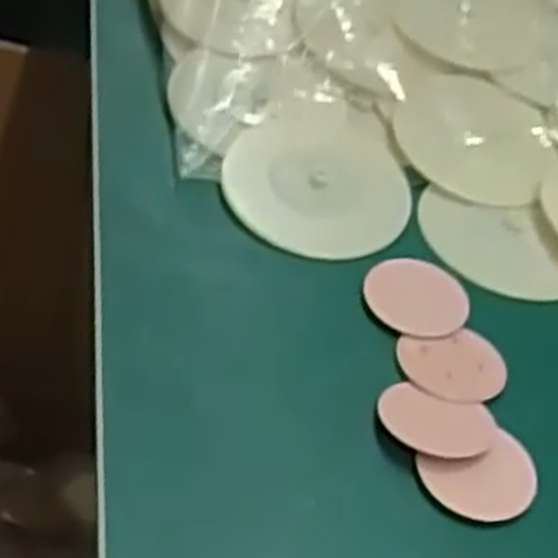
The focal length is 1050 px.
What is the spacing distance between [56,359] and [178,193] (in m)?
0.634

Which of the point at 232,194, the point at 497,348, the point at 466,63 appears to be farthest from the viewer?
the point at 466,63

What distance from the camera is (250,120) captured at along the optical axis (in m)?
0.488

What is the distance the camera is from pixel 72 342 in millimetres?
1055

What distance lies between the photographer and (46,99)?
80.2cm

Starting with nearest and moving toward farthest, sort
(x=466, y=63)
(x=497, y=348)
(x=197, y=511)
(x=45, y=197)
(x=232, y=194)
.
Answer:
1. (x=197, y=511)
2. (x=497, y=348)
3. (x=232, y=194)
4. (x=466, y=63)
5. (x=45, y=197)

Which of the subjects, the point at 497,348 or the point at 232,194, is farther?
the point at 232,194

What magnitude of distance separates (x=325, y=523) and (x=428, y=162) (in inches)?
7.85

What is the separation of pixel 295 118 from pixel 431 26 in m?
0.108

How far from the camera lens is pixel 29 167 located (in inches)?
34.44

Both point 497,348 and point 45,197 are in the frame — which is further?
point 45,197

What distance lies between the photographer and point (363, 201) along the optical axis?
0.468 meters

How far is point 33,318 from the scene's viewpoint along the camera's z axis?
1.031 m

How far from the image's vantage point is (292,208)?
1.509 feet

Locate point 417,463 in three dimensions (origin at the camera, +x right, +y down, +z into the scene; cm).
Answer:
(5.0, 6.6, 37.5)

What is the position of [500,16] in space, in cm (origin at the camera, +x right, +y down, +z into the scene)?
(11.9, -14.1, 57.1)

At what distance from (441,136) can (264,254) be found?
114mm

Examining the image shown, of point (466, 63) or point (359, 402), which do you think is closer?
point (359, 402)

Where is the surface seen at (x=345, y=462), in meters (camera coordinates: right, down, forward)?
(0.024, 0.066, 0.374)

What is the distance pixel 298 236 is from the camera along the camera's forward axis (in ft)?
1.481

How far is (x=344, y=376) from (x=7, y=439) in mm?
635

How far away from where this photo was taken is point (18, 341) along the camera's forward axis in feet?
3.460

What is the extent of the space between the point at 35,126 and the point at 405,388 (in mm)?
519
